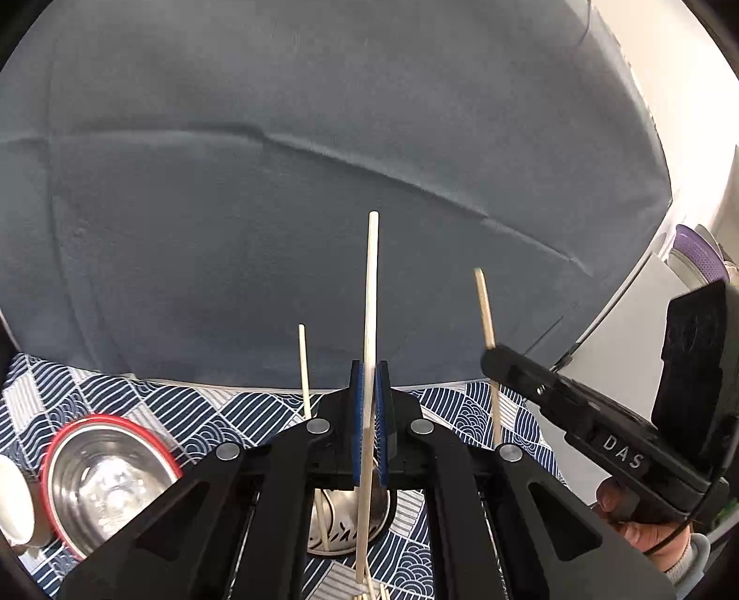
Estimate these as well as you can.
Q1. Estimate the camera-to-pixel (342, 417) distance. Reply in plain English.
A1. That's 81 mm.

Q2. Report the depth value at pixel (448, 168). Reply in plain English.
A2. About 215 mm from the camera.

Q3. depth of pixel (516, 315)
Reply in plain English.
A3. Somewhere near 417 mm.

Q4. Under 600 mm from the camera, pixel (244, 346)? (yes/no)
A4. Yes

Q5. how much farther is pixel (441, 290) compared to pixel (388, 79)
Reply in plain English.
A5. That's about 164 mm.

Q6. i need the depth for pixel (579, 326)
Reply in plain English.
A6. Roughly 573 mm from the viewpoint.

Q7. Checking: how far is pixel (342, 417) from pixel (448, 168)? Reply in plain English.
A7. It comes to 209 mm.

